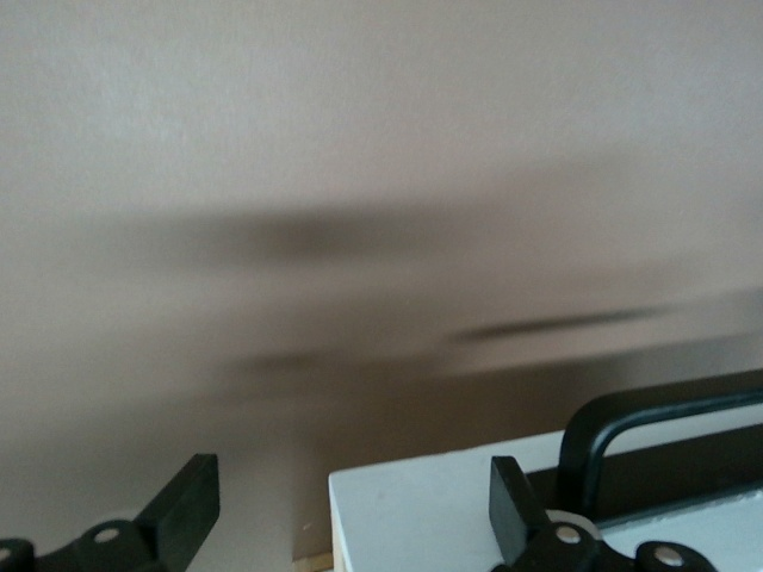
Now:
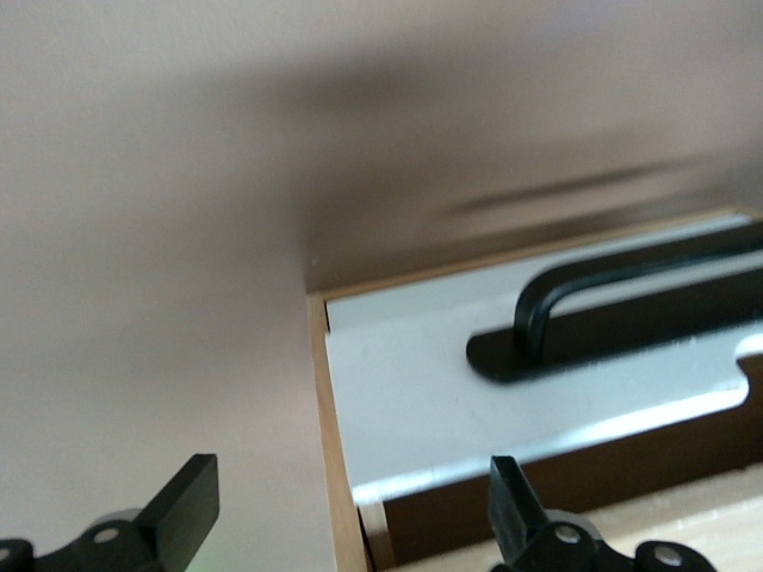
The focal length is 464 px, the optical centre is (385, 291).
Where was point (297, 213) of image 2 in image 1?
[296, 485]
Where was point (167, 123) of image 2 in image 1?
[186, 406]
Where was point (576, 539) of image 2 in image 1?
on the gripper
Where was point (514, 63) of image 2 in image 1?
[504, 359]
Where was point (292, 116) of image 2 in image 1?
[306, 401]
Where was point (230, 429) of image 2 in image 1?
out of view
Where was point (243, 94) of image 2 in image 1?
[264, 383]
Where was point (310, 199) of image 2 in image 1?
[311, 472]
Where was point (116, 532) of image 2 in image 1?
on the gripper
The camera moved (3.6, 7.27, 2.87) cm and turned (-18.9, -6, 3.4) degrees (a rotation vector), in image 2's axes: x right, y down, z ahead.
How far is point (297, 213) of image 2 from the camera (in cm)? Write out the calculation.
Same point in image 1: (296, 485)
Lens distortion: small
Without the rotation = (296, 485) rotated by (18.9, 6, -3.4) degrees = (357, 323)
Parallax in y = 323 - 213 = 110 px
Pixels from centre = 323 - 291 = 32 px
Depth = (focal length · move down - pixels from centre · move ahead) / parallax = (464 · 7.27 - 32 · 2.87) / 110 = (3373.28 - 91.84) / 110 = 3281.44 / 110 = 29.8 cm
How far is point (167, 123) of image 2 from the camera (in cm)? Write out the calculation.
Same point in image 1: (186, 406)
Lens distortion: small
Without the rotation = (186, 406) rotated by (18.9, 6, -3.4) degrees = (248, 259)
Parallax in y = 259 - 123 = 136 px
Pixels from centre = 259 - 291 = -32 px
Depth = (focal length · move down - pixels from centre · move ahead) / parallax = (464 · 7.27 - (-32) · 2.87) / 136 = (3373.28 - (-91.84)) / 136 = 3465.12 / 136 = 25.5 cm
